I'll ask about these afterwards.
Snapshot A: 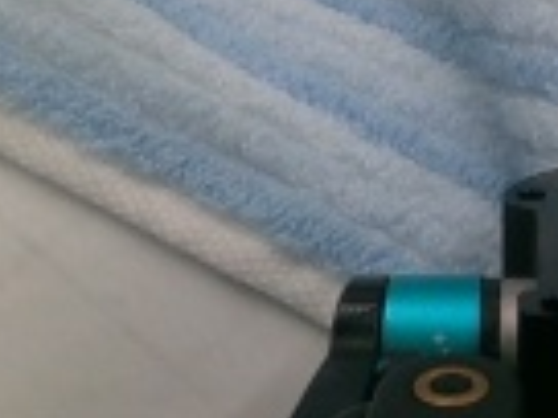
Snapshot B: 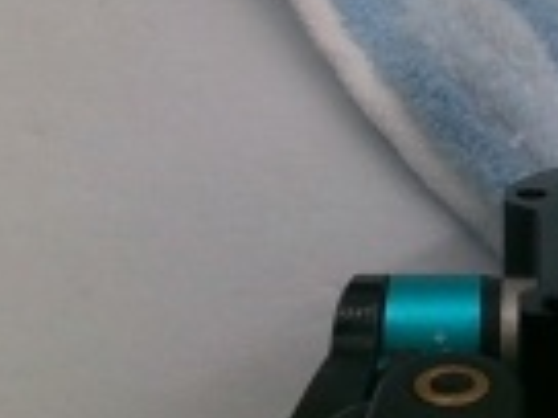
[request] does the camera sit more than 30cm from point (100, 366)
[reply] No.
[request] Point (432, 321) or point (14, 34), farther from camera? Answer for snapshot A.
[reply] Point (14, 34).
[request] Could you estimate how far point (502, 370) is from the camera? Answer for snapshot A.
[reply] 6.9cm.
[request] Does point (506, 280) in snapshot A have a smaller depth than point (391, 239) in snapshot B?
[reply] Yes.
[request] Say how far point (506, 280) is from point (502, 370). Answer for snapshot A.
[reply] 1.4cm.
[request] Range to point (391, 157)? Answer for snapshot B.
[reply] 12.5cm.
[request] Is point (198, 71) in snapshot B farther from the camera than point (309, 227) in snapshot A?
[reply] Yes.
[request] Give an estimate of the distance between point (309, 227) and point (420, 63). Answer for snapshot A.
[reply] 3.7cm.
